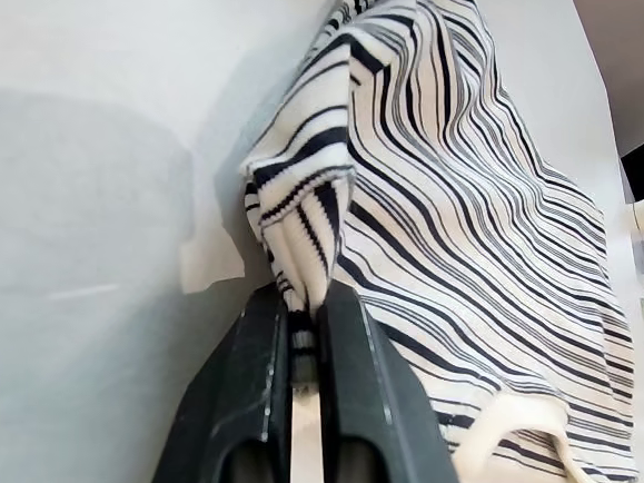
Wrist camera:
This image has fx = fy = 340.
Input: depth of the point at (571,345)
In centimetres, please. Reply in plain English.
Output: Seen from the camera, the point at (571,345) lies at a depth of 22.5 centimetres.
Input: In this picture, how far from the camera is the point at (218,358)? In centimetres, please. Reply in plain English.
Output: The point at (218,358) sits 6.4 centimetres from the camera.
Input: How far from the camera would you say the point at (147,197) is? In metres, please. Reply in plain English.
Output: Looking through the camera, the point at (147,197) is about 0.083 metres away.
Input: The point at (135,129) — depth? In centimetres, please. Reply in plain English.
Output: Relative to the camera, the point at (135,129) sits at a depth of 8.5 centimetres.
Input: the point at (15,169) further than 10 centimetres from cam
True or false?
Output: False.
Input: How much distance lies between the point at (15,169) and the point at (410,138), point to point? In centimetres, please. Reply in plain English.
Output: The point at (410,138) lies at a distance from the point at (15,169) of about 13.8 centimetres.
